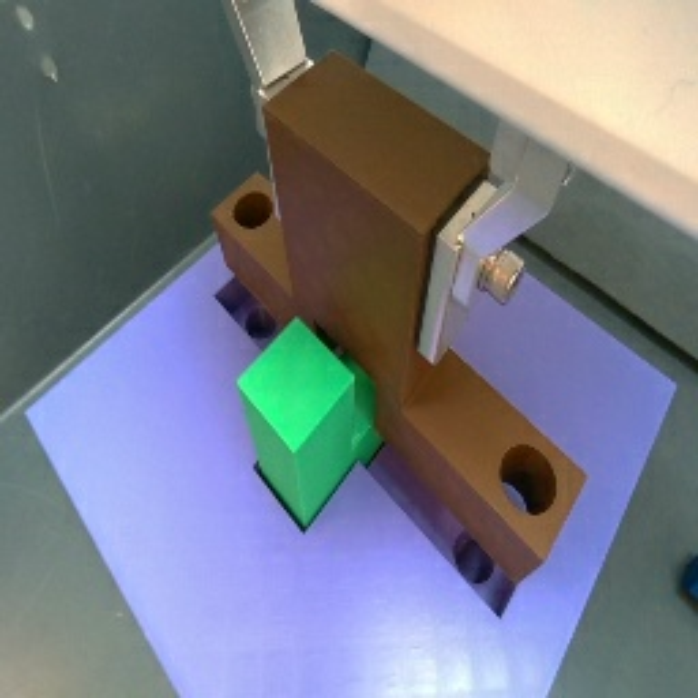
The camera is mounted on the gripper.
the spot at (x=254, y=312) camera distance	26cm
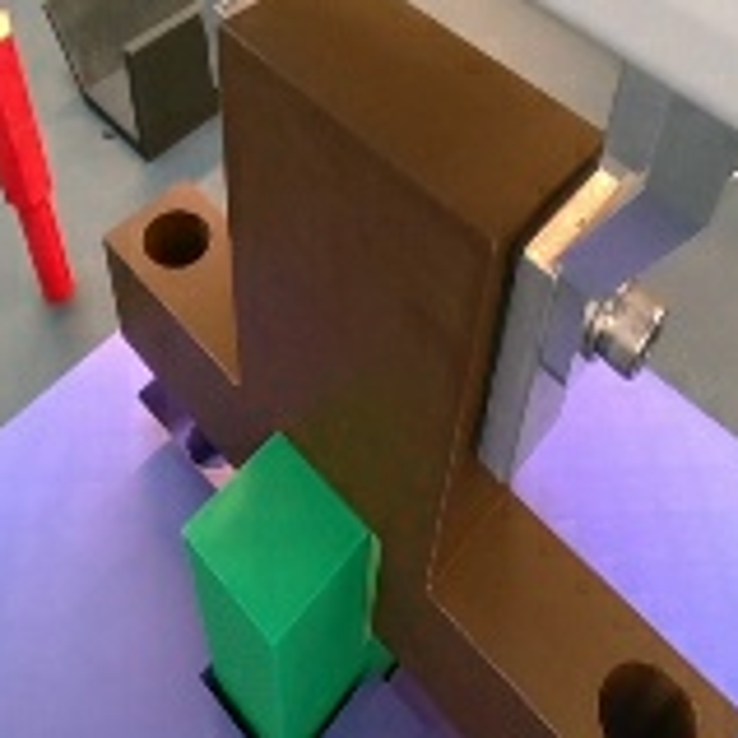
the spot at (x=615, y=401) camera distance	25cm
